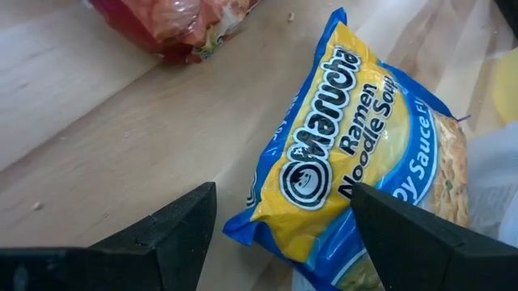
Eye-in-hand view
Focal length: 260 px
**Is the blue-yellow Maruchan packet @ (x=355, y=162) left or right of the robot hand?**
Right, no doubt.

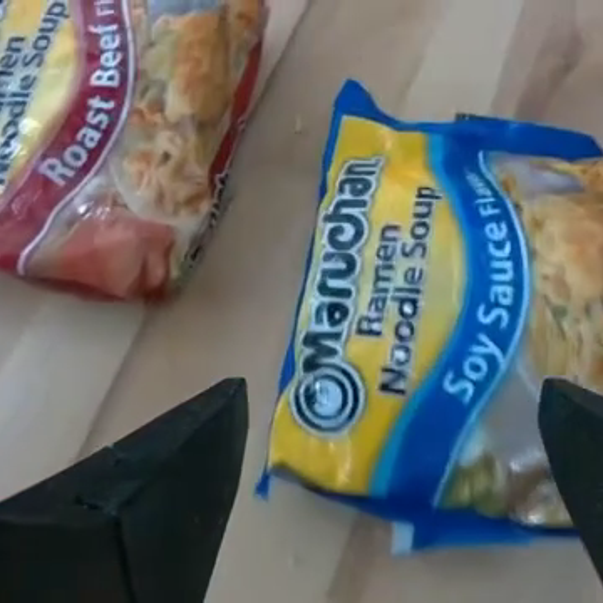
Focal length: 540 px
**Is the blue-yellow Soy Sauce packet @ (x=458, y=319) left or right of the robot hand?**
Right, no doubt.

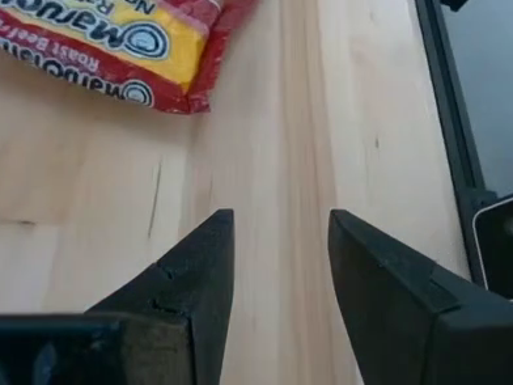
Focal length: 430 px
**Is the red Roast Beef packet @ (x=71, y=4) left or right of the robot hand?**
Left, no doubt.

